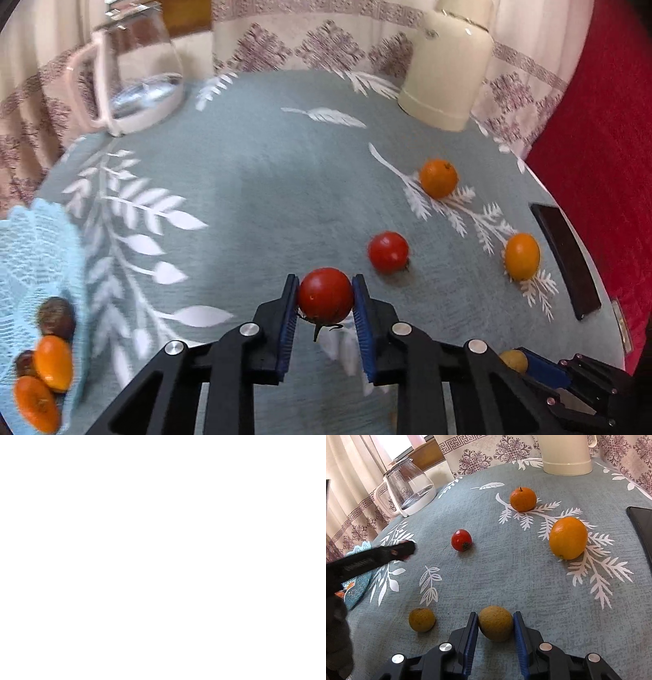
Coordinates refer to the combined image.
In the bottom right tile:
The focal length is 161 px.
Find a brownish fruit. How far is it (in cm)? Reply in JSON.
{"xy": [495, 623], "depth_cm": 10.8}
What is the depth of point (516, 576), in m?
0.155
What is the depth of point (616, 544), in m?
0.134
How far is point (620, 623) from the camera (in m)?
0.091
